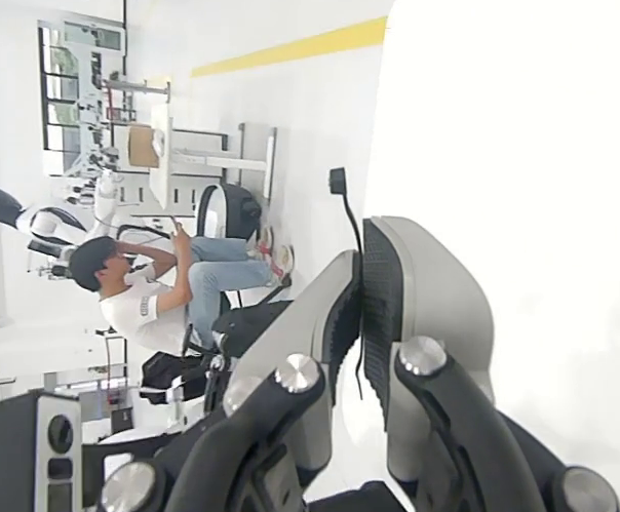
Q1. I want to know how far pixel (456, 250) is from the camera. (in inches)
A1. 17.3

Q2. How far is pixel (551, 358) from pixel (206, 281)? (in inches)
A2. 85.2

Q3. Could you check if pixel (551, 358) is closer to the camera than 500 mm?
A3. Yes

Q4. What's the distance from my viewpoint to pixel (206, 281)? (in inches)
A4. 94.1

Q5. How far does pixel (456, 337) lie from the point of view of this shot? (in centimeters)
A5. 9.8

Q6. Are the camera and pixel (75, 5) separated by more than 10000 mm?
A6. No

